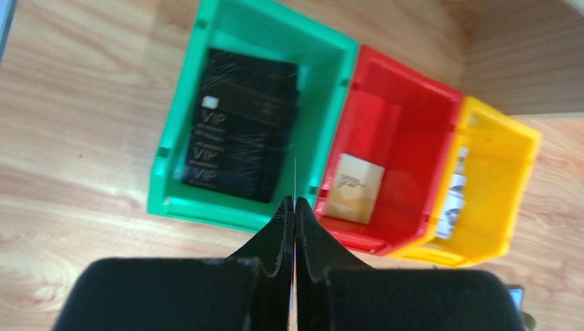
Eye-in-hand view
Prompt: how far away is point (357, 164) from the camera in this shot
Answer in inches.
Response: ~12.9 inches

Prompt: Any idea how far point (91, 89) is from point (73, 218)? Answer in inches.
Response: ~4.3 inches

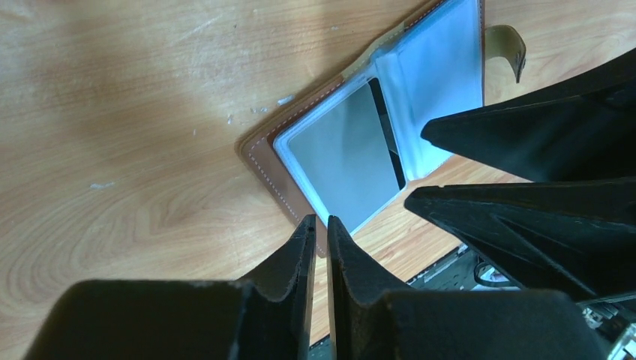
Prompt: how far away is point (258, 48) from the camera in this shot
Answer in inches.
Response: ~5.0 inches

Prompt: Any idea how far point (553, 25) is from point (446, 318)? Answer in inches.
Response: ~11.9 inches

